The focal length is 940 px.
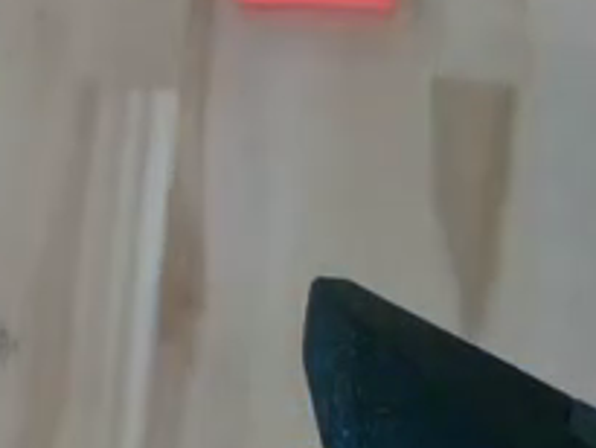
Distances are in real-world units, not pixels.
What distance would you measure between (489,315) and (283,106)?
0.338 ft

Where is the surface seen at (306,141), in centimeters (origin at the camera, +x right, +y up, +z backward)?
(0.2, 3.1, -36.2)

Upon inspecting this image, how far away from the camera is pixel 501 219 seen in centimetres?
36.3

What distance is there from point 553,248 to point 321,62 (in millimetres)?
106

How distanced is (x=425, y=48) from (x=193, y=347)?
15.0 centimetres

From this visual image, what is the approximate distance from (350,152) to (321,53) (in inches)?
1.70

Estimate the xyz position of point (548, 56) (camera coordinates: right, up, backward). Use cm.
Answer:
(9.2, 6.5, -39.2)

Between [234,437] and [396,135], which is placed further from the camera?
[396,135]

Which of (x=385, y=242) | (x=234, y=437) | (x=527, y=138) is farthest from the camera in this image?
(x=527, y=138)

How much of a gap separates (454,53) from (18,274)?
188 millimetres

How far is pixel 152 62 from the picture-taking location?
1.188 feet

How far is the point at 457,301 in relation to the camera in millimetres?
349

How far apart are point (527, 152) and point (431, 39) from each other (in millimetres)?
56

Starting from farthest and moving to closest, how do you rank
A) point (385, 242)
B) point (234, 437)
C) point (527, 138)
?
point (527, 138), point (385, 242), point (234, 437)

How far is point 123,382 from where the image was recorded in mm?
317

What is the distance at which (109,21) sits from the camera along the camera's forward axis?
36.5 centimetres

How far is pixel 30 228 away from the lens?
12.98 inches

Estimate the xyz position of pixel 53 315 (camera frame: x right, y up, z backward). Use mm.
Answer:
(-84, -32, -320)

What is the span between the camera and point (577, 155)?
1.239 feet

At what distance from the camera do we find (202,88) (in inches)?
14.24

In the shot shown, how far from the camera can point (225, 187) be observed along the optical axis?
349 mm

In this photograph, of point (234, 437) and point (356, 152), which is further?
point (356, 152)
